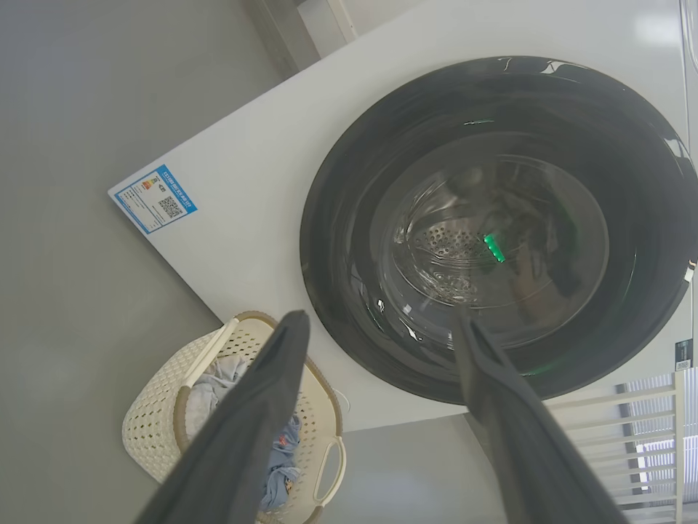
Input: Compute the depth of the spot at pixel 377,298 in camera coordinates.
Output: 0.509 m
Input: I'd like to know which is nearer the camera: the spot at pixel 332,385 or the spot at pixel 476,180.
Output: the spot at pixel 476,180
Input: What's the spatial distance between the spot at pixel 195,292 and the spot at pixel 118,463?
Output: 0.259 m
Input: Which of the spot at pixel 134,437 and the spot at pixel 195,292 is at the front, depth-wise?
Output: the spot at pixel 134,437
